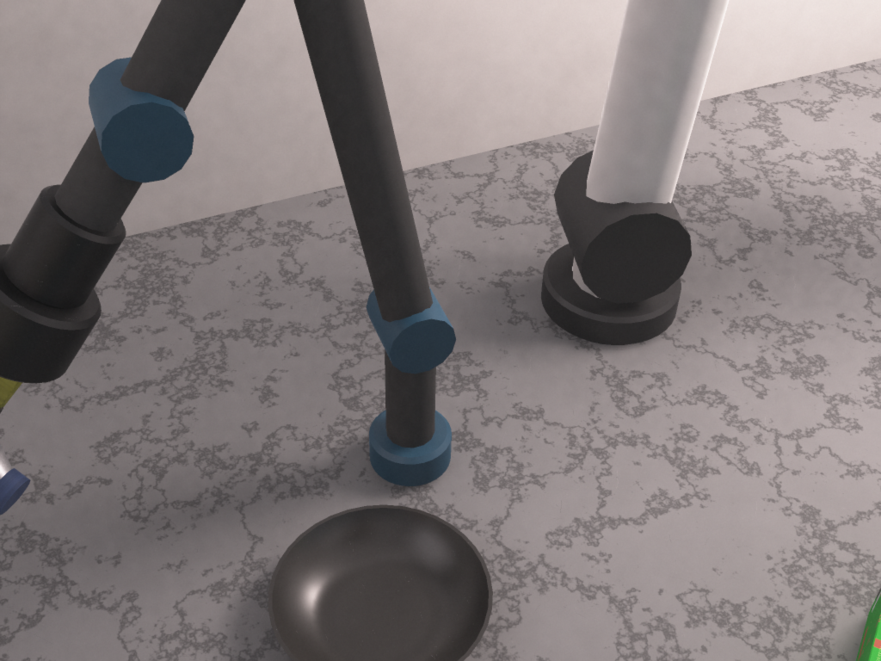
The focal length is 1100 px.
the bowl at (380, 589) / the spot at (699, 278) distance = 49.8cm.
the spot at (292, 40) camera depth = 110.5cm.
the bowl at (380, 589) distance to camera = 82.9cm.
